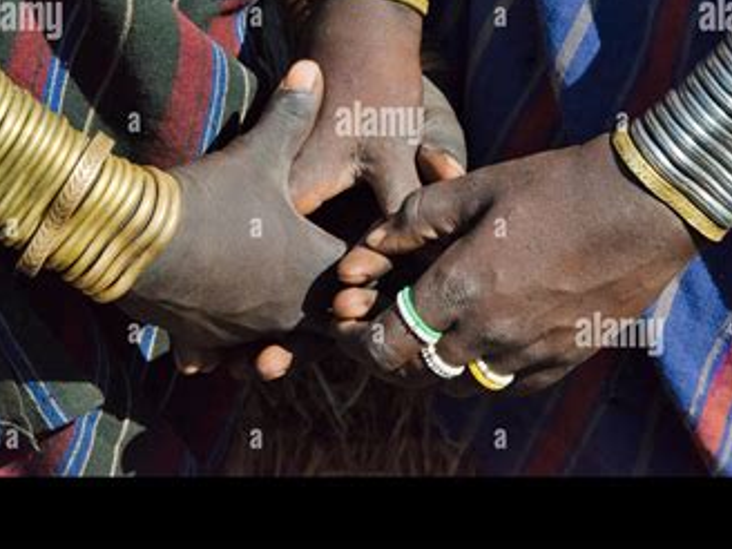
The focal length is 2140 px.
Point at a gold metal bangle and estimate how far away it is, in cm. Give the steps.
Position in the image: (65, 206)
Edges: (25, 273), (106, 137)
Span in the image = sqrt((106 - 25)**2 + (273 - 137)**2) = 158 px
Actual span ~ 6.9 cm
Distance = focal length * actual span / span in the image = 2140 * 6.9 / 158 = 93.5 cm
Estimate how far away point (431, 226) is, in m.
0.99
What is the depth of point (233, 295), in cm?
99.4
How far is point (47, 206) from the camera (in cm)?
94.2
